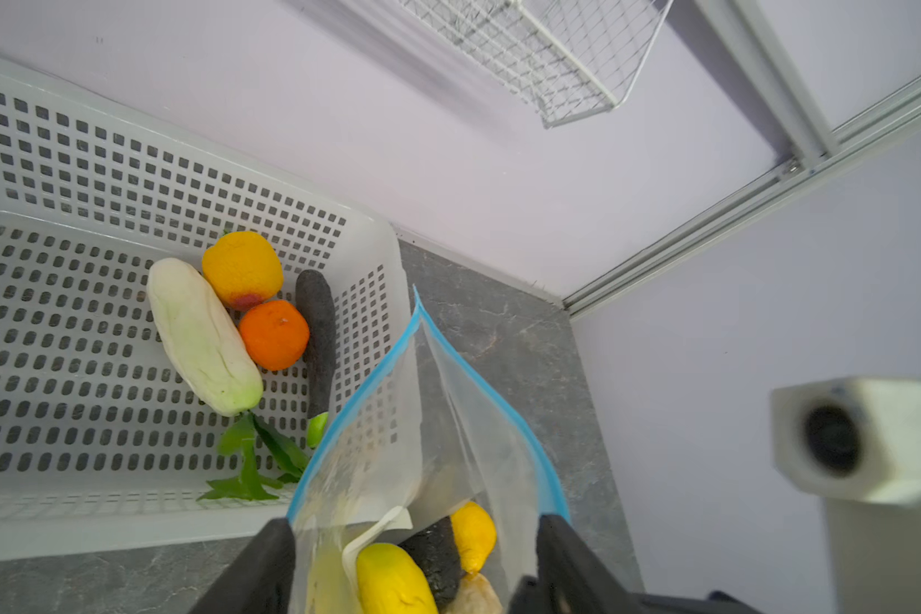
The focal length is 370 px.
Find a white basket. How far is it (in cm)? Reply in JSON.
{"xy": [44, 440], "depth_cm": 24.9}
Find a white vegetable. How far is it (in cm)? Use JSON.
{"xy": [199, 336], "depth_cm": 28.7}
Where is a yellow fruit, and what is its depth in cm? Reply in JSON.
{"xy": [399, 608], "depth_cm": 25.1}
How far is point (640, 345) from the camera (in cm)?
65.6
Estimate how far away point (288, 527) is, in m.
0.091
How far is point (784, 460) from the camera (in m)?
0.127
